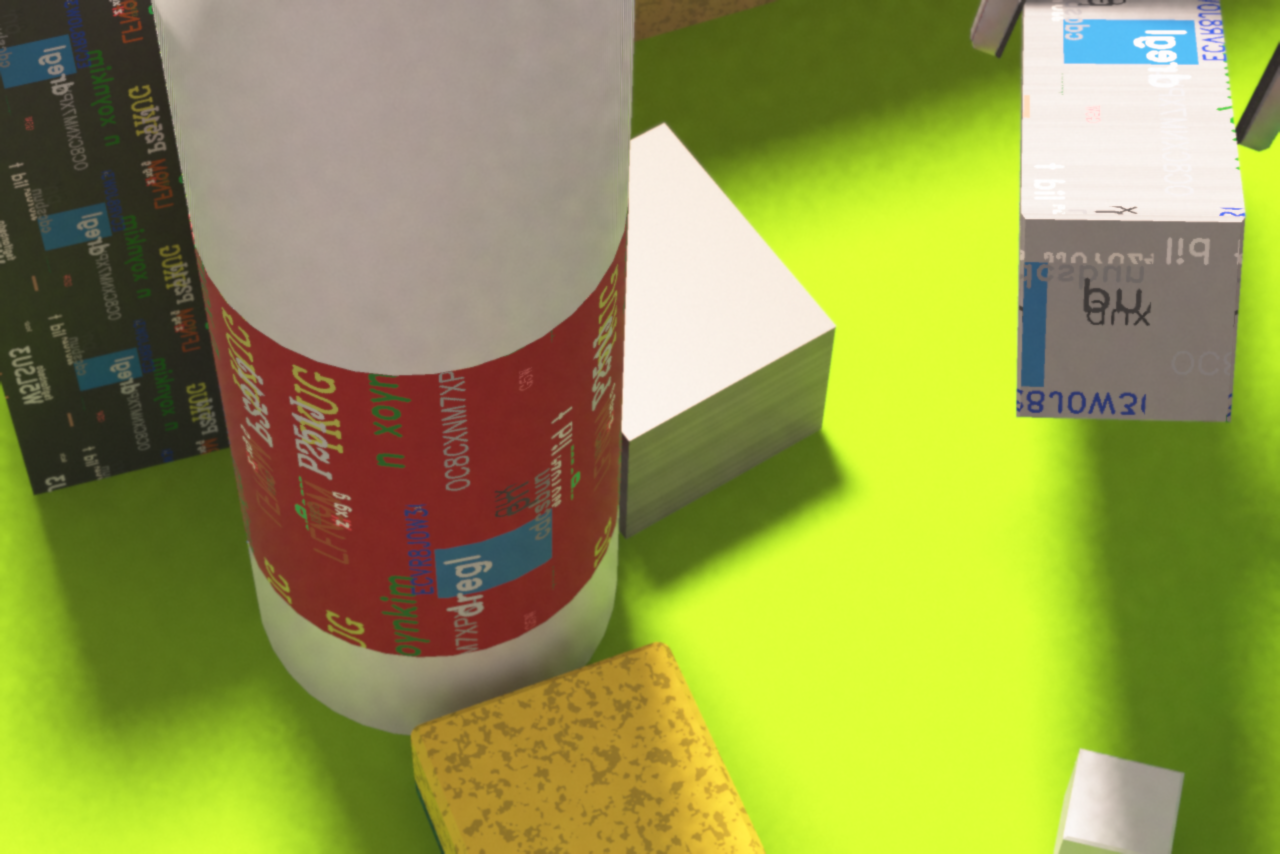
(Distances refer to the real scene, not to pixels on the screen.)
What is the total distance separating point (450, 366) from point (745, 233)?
0.172 metres

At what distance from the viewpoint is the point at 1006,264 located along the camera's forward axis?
77.9 cm

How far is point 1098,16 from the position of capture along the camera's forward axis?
635 millimetres

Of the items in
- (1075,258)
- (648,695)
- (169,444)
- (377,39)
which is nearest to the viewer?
(377,39)

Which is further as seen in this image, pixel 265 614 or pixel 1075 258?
pixel 265 614

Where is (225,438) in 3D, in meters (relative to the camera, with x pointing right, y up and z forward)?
(-0.103, -0.003, 0.738)

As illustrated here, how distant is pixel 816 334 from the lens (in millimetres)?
710

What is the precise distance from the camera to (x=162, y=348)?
698mm

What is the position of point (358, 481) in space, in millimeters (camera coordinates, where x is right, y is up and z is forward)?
(-58, -11, 605)

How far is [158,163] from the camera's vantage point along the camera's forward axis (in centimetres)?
64.2

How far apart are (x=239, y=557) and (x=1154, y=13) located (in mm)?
258

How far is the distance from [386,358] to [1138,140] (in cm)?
15.4

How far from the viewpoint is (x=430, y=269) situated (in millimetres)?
541

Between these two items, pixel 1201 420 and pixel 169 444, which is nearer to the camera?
pixel 1201 420

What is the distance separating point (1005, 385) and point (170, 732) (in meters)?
0.229

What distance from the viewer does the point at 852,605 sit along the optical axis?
28.44 inches

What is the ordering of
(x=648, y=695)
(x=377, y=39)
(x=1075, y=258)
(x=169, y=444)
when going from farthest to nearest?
(x=169, y=444) > (x=648, y=695) > (x=1075, y=258) > (x=377, y=39)

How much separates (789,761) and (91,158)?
0.706ft

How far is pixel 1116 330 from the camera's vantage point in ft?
1.872

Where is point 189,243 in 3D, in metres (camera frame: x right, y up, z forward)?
(-0.102, 0.041, 0.668)

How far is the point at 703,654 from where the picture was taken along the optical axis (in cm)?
71.4

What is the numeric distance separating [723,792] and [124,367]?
0.573ft

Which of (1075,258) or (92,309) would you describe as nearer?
(1075,258)
